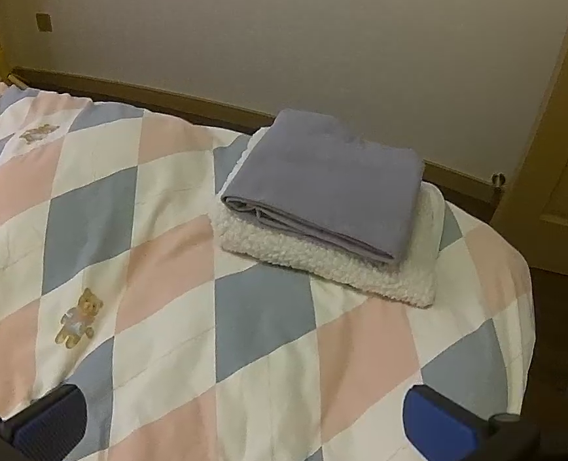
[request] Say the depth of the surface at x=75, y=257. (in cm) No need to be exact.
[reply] I'd estimate 62 centimetres.
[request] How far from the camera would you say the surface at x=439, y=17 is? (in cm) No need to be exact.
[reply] I'd estimate 133 centimetres.
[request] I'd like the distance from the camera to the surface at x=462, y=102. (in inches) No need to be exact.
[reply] Estimated at 59 inches.
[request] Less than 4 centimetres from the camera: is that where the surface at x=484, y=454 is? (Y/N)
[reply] N
